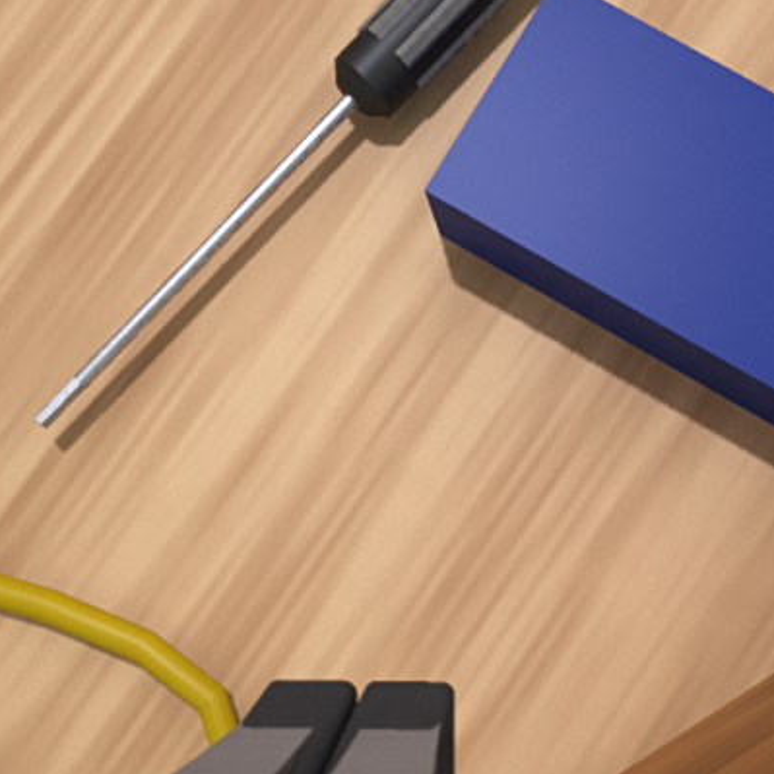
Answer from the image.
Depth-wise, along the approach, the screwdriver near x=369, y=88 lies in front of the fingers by 9 cm.
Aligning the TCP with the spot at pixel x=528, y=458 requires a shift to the right.
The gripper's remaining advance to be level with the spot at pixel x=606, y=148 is 7 cm.
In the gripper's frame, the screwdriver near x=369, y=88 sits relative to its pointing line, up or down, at 9 cm up.
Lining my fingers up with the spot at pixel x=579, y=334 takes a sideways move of 3 cm to the right.
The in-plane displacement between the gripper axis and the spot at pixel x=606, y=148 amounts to 3 cm to the right and 8 cm up.
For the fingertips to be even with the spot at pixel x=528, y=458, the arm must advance 8 cm.
